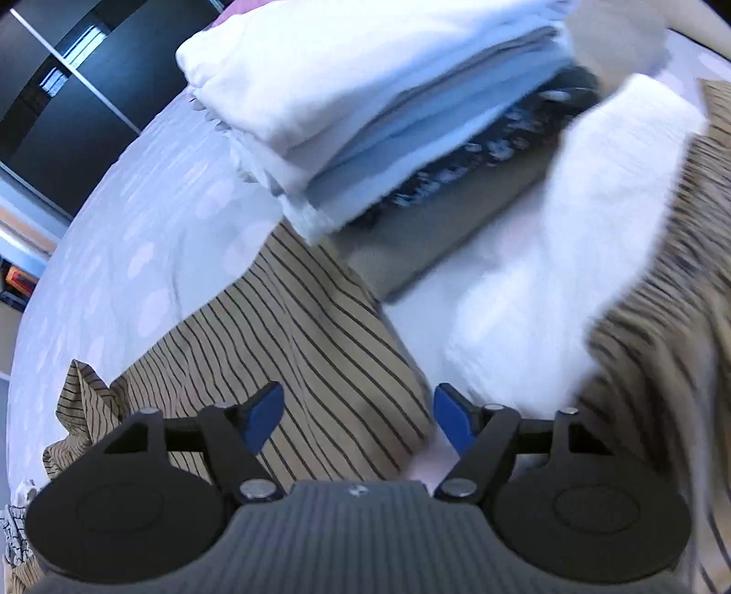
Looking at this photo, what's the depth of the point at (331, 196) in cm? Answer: 19.2
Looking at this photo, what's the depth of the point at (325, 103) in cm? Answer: 13.5
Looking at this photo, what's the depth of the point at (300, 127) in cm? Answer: 13.8
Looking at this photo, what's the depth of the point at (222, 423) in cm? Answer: 8.2
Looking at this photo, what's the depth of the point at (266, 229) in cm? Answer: 34.6
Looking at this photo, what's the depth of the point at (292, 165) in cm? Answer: 15.5
